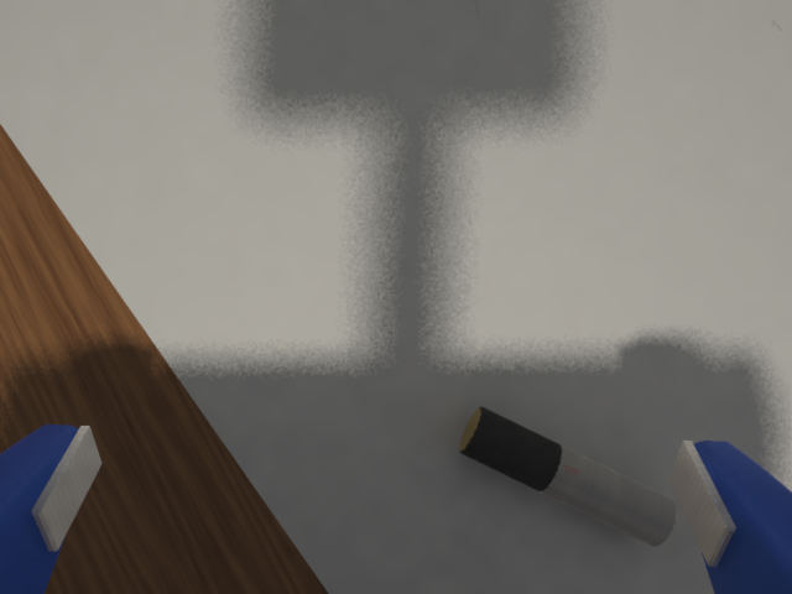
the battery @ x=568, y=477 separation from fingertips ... 4.2 centimetres
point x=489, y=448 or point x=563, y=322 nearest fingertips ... point x=489, y=448
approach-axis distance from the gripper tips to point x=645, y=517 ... 0.7 centimetres
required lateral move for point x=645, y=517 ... right
